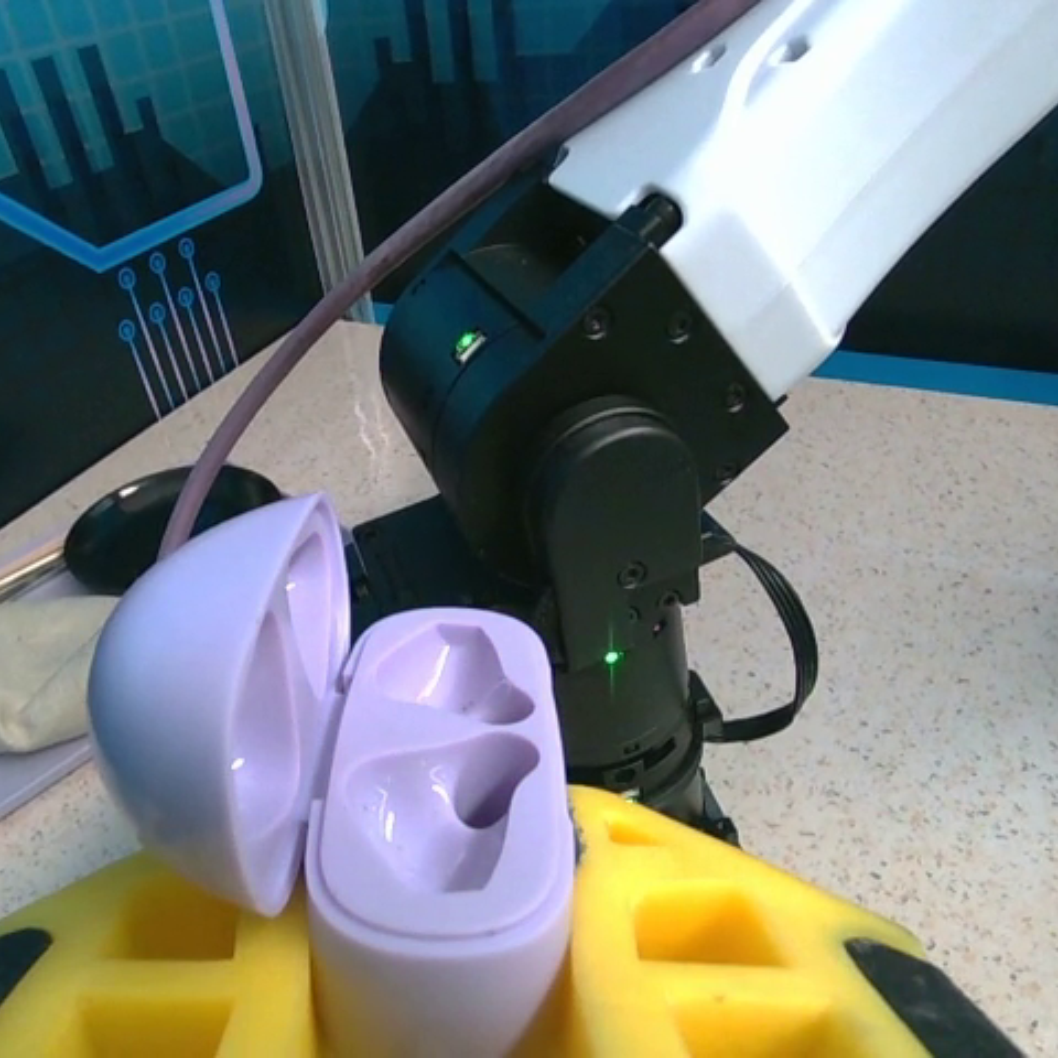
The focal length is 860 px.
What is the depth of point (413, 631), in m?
0.090
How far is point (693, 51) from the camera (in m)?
0.178
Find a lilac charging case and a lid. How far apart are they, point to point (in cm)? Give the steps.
Lilac charging case: at (395, 770), depth: about 7.1 cm
Lid: at (219, 655), depth: about 6.1 cm
Offset in the image plane: about 1.6 cm
Depth offset = 7.1 - 6.1 = 1.0 cm
Distance = sqrt(offset in the image plane^2 + depth offset^2) = sqrt(1.6^2 + 1.0^2) = 1.9 cm
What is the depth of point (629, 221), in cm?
16.0
